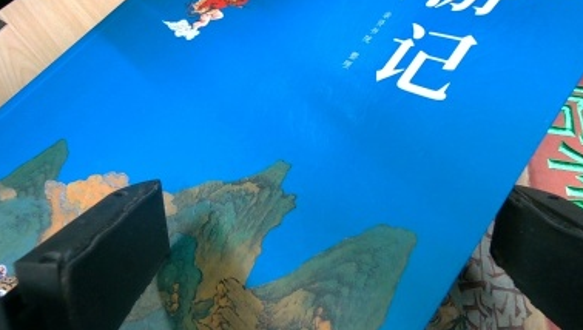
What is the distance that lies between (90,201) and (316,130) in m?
0.077

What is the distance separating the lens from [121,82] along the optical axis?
0.151m

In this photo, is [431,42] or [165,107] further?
[165,107]

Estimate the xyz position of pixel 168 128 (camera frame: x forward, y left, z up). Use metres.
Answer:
(0.121, 0.044, 0.013)

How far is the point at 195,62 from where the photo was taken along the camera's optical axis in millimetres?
143

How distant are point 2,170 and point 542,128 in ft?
0.605

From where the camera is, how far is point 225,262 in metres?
0.087

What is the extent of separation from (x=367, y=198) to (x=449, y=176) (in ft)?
0.068

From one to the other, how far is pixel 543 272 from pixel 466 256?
1.5 centimetres

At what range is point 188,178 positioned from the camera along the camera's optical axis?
4.07 inches

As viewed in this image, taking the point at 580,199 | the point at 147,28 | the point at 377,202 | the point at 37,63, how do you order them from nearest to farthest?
the point at 377,202
the point at 580,199
the point at 147,28
the point at 37,63

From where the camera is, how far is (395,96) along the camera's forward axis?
9.8 centimetres

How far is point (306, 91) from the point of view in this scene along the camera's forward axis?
0.110 meters

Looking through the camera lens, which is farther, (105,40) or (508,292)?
(105,40)

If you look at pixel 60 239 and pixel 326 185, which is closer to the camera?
pixel 60 239

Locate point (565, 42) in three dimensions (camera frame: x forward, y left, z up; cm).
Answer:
(9.0, -7.5, 3.4)

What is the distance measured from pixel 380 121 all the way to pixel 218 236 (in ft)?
0.182

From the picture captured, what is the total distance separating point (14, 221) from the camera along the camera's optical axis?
11.3cm

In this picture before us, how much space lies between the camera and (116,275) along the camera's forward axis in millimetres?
68

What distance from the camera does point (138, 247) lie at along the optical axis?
75 millimetres

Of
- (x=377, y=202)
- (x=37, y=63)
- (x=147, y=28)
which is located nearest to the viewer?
(x=377, y=202)

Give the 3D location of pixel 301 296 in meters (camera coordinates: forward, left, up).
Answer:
(0.079, -0.002, -0.031)
